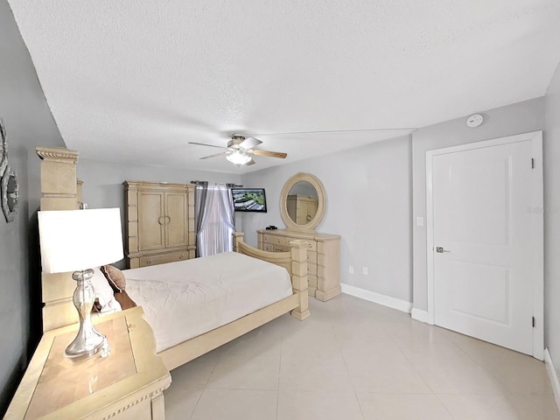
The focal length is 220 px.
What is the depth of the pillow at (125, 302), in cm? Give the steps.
Opposite edges: (114, 292), (136, 305)
Actual size ≈ 20.2 cm
Size in pixels = sqrt((136 - 114)^2 + (305 - 292)^2) = 26 px
Distance from the camera = focal length * actual size / size in pixels = 220 * 20.2 / 26 = 170.9 cm
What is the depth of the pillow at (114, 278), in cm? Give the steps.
Opposite edges: (107, 264), (124, 291)
Actual size ≈ 26.7 cm
Size in pixels = sqrt((124 - 107)^2 + (291 - 264)^2) = 32 px
Distance from the camera = focal length * actual size / size in pixels = 220 * 26.7 / 32 = 183.6 cm
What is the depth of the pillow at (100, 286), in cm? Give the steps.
Opposite edges: (95, 267), (100, 310)
Actual size ≈ 29.7 cm
Size in pixels = sqrt((100 - 95)^2 + (310 - 267)^2) = 43 px
Distance from the camera = focal length * actual size / size in pixels = 220 * 29.7 / 43 = 152.0 cm
